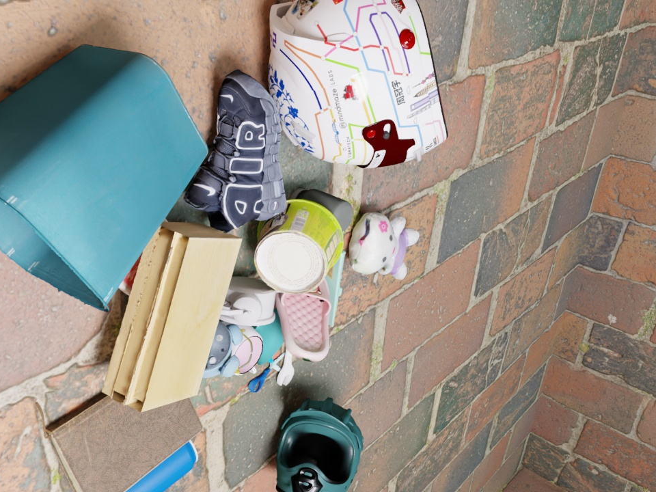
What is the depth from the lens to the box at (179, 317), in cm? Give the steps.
Opposite edges: (198, 224), (143, 410)
Actual size across the line of sight ≈ 26.9 cm
Apparent size = √((198 - 143)² + (410 - 224)²) = 194 px
Focal length ≈ 630 px
Depth = focal length · actual size / apparent size = 630 · 26.9 / 194 = 87.4 cm
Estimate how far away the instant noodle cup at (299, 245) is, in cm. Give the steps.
Opposite edges: (299, 198), (299, 293)
Actual size across the line of sight ≈ 15.4 cm
Apparent size = 293 - 198 = 95 px
Depth = focal length · actual size / apparent size = 630 · 15.4 / 95 = 102.1 cm
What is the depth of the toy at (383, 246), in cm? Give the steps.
Opposite edges: (349, 241), (417, 241)
Actual size across the line of sight ≈ 14.3 cm
Apparent size = 417 - 349 = 68 px
Depth = focal length · actual size / apparent size = 630 · 14.3 / 68 = 132.5 cm
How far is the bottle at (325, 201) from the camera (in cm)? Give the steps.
Opposite edges: (294, 191), (350, 224)
Actual size across the line of sight ≈ 11.4 cm
Apparent size = √((350 - 294)² + (224 - 191)²) = 65 px
Depth = focal length · actual size / apparent size = 630 · 11.4 / 65 = 110.5 cm
